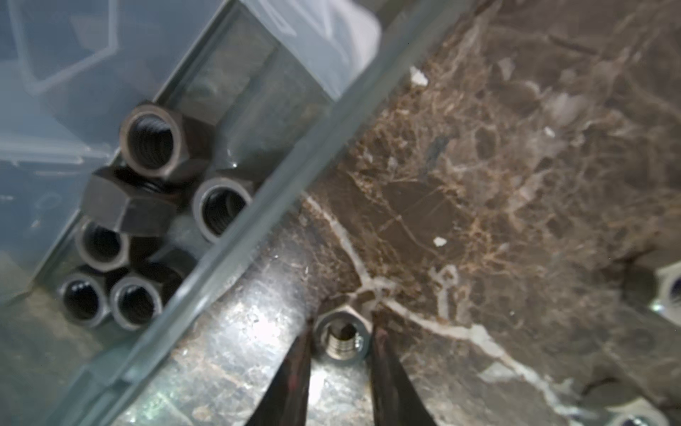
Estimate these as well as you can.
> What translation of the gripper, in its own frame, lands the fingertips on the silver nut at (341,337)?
The fingertips need to go 0.0 inches to the right, 0.1 inches up and 0.1 inches forward.
